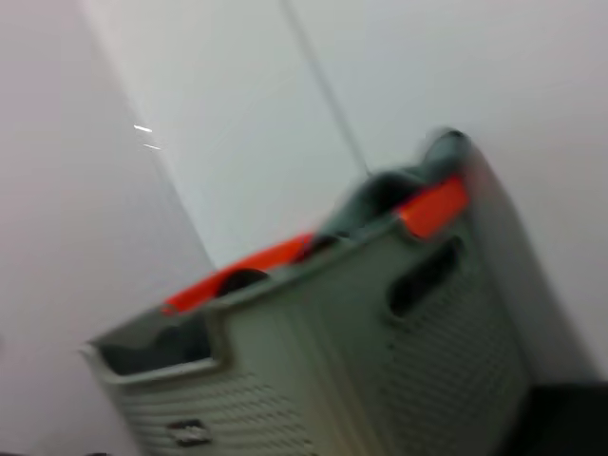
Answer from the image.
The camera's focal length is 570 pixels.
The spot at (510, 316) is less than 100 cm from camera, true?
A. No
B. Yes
B. Yes
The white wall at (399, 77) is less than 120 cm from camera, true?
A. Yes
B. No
A. Yes
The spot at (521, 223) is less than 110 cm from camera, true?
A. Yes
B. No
A. Yes
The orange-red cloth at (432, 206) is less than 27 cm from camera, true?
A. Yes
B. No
B. No
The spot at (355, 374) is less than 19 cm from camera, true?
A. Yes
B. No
B. No
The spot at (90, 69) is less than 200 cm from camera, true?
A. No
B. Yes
B. Yes
